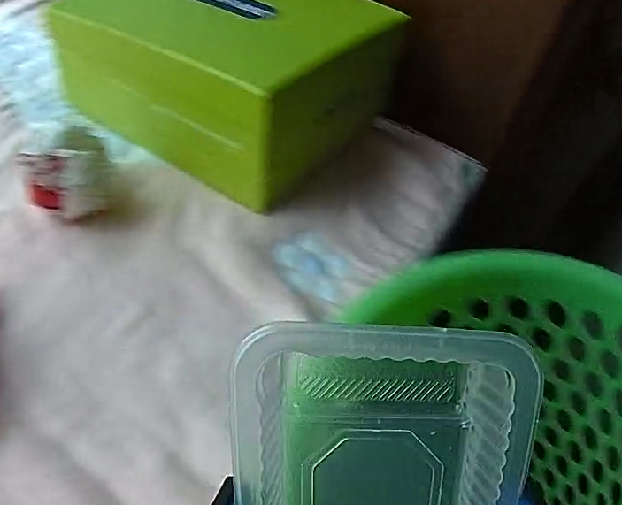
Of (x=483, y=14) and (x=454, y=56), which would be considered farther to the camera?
(x=454, y=56)

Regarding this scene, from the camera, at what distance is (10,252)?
0.917 ft

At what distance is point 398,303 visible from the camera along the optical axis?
238 mm

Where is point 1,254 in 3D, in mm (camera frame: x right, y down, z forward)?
(-178, -6, 277)

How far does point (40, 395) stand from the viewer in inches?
8.79

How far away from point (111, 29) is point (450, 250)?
0.26 metres

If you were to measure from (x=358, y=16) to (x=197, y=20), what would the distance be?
0.319 ft

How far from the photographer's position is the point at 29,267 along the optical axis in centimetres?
27.4

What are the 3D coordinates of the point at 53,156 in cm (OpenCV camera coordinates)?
(-13.9, -5.6, 27.0)

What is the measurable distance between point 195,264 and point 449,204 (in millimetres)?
169

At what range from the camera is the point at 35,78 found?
1.358 ft

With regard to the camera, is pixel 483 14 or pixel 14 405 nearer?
pixel 14 405

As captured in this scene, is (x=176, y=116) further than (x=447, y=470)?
Yes

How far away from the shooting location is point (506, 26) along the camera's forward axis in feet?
1.08

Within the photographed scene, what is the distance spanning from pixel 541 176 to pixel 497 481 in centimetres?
69.9

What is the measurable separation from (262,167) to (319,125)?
5.1 cm

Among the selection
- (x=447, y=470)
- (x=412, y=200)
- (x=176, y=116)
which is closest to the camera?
(x=447, y=470)

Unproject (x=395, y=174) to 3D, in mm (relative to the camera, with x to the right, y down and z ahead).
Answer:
(55, -53, 361)

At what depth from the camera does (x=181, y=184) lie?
333mm

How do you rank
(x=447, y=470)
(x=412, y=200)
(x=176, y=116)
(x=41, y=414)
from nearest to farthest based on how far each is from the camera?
(x=447, y=470) < (x=41, y=414) < (x=176, y=116) < (x=412, y=200)

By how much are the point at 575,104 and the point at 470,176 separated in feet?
1.17

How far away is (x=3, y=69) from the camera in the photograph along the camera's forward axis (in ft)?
1.39

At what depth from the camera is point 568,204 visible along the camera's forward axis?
721 mm
